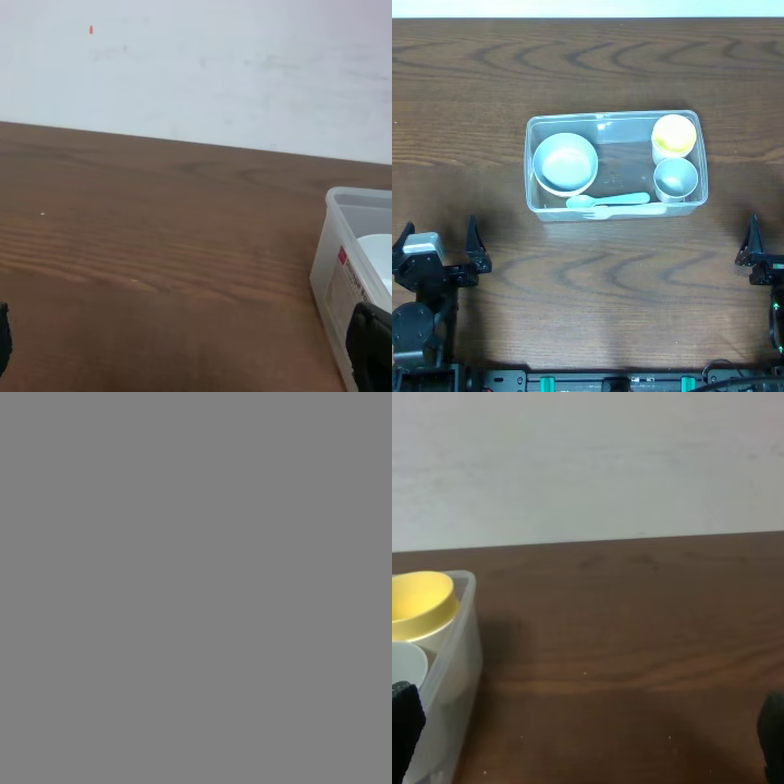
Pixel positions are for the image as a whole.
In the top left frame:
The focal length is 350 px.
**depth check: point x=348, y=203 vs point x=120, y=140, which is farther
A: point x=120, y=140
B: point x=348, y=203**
A

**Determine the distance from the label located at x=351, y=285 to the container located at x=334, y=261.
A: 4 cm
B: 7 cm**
A

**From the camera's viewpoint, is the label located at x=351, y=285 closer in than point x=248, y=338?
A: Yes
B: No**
A

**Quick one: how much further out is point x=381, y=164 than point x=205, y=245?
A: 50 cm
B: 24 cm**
B

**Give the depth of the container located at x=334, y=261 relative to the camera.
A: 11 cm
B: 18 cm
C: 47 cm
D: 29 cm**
D

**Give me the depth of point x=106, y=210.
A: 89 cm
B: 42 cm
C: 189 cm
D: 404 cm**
B

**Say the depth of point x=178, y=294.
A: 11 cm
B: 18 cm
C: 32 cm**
C

